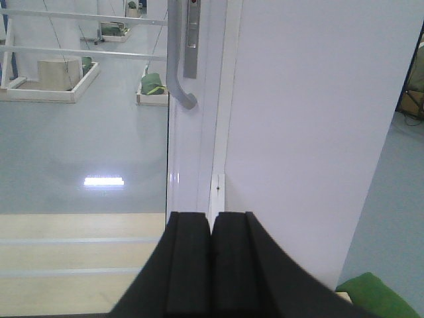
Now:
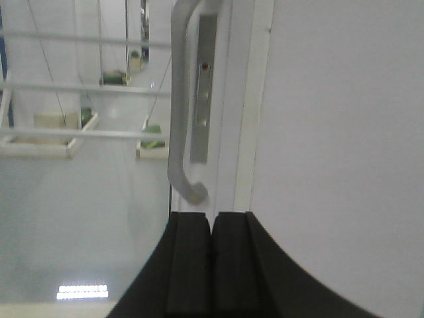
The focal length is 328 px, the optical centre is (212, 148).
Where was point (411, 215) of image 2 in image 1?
[374, 150]
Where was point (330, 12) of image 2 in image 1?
out of view
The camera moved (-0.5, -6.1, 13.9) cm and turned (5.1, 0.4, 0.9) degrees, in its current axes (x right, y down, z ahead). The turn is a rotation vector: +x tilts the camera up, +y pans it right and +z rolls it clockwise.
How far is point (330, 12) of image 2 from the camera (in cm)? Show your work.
In image 1: out of view, so can't triangulate
Depth ≈ 48.1 cm
